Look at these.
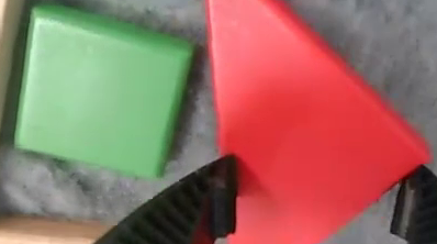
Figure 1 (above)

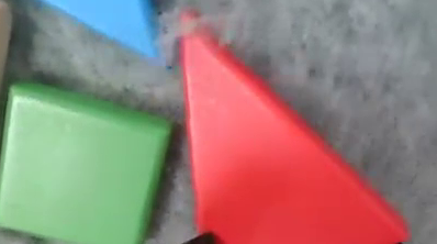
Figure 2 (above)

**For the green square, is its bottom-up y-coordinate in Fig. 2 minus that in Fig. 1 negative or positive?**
negative

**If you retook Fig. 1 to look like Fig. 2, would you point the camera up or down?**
up

